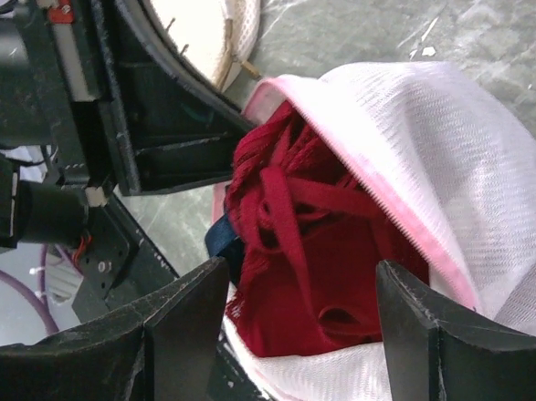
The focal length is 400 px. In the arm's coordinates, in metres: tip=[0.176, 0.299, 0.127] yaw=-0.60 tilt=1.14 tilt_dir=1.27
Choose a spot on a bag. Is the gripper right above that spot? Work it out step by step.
Bag: pixel (440, 154)
Going straight down, the gripper lands at: (302, 266)
Error right in the picture ≈ 0.049 m
Error up in the picture ≈ 0.041 m
Picture right, in the arm's axes = (cos(yaw), sin(yaw)) = (cos(-0.60), sin(-0.60)) = (0.825, -0.565)
Picture up, in the arm's axes = (-sin(yaw), cos(yaw)) = (0.565, 0.825)
Move = error right · picture right + error up · picture up = 0.049 · (0.825, -0.565) + 0.041 · (0.565, 0.825) = (0.064, 0.006) m
Target = tip + move = (0.176, 0.299) + (0.064, 0.006) = (0.240, 0.305) m
Distance to move = √(0.064² + 0.006²) = 0.064 m
Lined up (within 0.02 m)? 0.064 ≥ 0.02, so no
